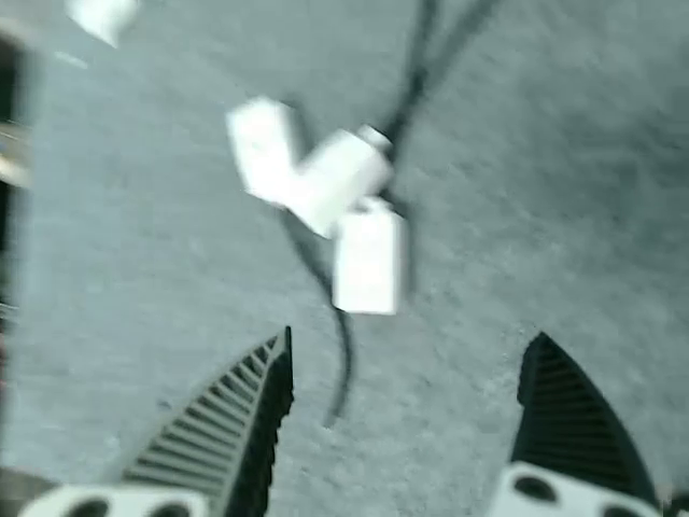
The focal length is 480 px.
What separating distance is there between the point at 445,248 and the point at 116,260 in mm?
203

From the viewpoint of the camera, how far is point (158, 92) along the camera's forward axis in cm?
28.8

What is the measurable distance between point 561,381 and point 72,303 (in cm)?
30.4

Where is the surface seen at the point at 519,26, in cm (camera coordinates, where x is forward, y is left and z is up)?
(21.0, -7.7, 10.1)

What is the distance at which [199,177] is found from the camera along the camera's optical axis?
0.910ft

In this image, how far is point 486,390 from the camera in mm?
223

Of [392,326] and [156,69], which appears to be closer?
[392,326]

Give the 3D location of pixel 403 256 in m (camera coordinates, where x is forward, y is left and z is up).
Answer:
(0.226, -0.029, 0.002)

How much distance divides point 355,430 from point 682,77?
0.21m

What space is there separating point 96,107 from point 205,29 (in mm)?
90

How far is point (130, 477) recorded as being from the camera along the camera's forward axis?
8.0 centimetres

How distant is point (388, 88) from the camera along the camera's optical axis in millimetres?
233

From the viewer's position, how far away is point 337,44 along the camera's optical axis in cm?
24.3

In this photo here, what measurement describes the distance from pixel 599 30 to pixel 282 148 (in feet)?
0.48

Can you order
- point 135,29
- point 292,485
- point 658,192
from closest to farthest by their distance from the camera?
point 658,192, point 292,485, point 135,29

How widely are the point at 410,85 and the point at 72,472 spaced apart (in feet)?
1.05

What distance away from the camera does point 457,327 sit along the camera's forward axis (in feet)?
0.74

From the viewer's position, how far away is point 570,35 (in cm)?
20.2

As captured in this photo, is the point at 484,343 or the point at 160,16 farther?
the point at 160,16

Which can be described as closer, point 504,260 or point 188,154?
point 504,260

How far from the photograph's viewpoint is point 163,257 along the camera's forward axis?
0.947 ft

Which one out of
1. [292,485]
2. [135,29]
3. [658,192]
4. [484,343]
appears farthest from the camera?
[135,29]

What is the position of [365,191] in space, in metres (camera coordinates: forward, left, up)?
(0.219, -0.011, 0.031)
